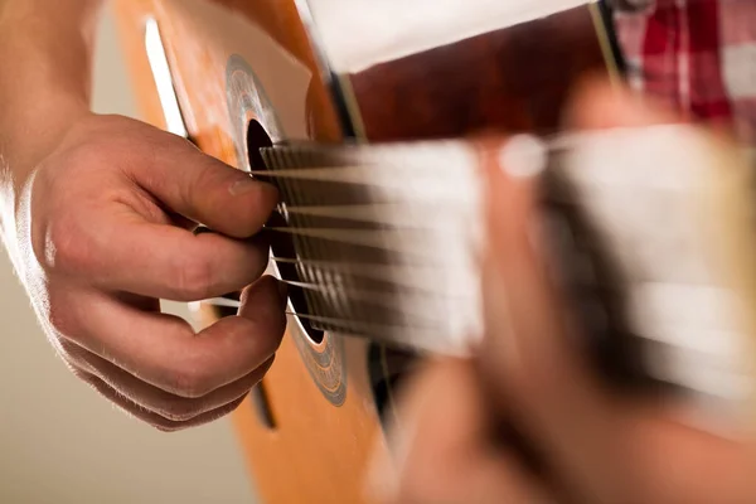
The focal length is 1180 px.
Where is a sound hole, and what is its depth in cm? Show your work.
Location: (277, 238)
Edge pixels: (252, 120), (313, 342)
Size in the image = √((313 - 252)² + (342 - 120)²) = 230 px
Real size ≈ 8.5 cm
Distance = focal length · real size / size in the image = 1180 · 8.5 / 230 = 43.6 cm
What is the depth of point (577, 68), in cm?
36.7
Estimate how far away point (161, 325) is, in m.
0.38
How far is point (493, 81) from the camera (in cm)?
36.3
